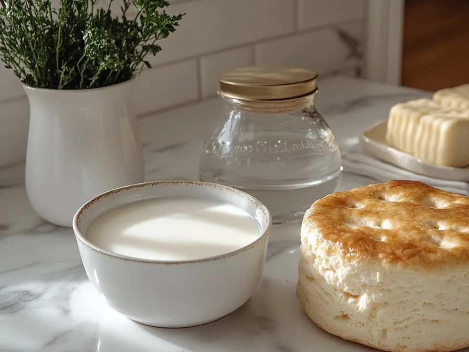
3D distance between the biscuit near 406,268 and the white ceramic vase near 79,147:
215 millimeters
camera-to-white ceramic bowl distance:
480 millimeters
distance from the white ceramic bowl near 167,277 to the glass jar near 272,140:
155 millimeters
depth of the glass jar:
611 millimeters
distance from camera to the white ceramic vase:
591 millimeters
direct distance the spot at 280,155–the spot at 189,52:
256 millimeters
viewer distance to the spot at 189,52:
836 millimeters
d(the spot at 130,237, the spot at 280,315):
85 millimeters
